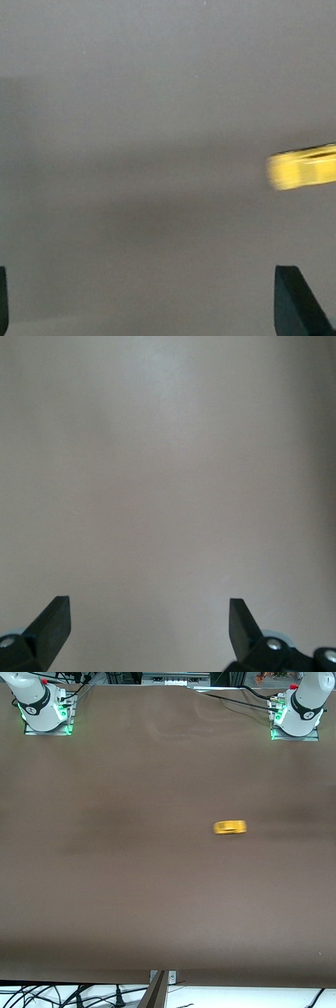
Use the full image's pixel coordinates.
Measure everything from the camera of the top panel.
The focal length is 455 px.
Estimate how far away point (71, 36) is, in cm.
57.5
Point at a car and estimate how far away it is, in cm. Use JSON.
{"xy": [314, 165], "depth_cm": 57.0}
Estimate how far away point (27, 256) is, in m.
0.61
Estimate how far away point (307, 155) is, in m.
0.58
